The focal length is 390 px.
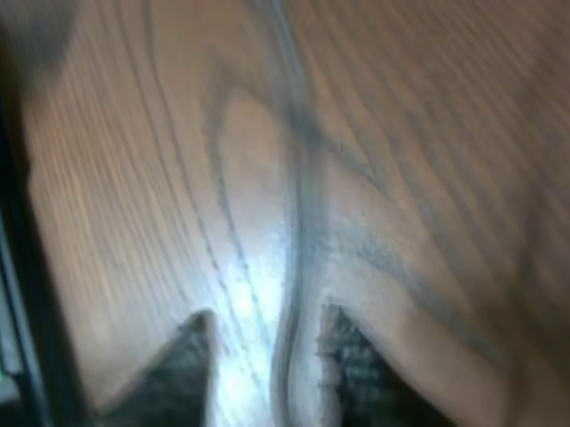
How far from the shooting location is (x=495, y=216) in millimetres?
148

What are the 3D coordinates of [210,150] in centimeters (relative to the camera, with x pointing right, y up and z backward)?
(-3.9, 3.4, -20.2)

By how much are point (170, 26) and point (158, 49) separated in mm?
15

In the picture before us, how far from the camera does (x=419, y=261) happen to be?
156 millimetres

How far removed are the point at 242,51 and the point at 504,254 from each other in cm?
15.4

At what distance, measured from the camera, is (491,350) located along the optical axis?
5.64 inches

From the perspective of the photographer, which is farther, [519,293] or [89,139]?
[89,139]

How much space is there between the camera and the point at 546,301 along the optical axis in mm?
139

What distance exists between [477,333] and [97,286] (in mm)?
197

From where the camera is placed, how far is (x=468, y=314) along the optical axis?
0.147m

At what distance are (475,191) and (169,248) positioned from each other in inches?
5.82

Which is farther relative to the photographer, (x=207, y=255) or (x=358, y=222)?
(x=207, y=255)

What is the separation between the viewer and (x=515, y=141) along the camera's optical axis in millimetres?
149

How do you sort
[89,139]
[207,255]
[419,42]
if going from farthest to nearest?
[89,139], [207,255], [419,42]

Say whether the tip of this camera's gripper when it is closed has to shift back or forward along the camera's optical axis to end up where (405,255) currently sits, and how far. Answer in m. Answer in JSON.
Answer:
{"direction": "forward", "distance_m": 0.064}

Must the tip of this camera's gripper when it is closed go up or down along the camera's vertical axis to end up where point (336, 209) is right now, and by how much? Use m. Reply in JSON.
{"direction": "up", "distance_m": 0.036}

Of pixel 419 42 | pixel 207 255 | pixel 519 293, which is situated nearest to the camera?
pixel 519 293

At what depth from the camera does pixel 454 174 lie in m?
0.155

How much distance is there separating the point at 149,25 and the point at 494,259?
0.226m

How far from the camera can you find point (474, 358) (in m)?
0.145

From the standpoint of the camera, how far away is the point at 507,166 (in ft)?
0.488

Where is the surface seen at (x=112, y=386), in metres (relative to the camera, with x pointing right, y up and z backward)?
(-0.096, -0.096, -0.208)

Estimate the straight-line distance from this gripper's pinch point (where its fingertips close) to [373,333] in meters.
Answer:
0.078

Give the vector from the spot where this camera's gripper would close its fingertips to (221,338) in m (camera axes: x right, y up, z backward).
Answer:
(-0.025, -0.026, -0.091)

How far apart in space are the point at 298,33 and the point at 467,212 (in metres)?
0.115

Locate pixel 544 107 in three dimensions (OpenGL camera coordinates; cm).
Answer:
(9.5, 3.9, -14.7)

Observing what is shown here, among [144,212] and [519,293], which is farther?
[144,212]
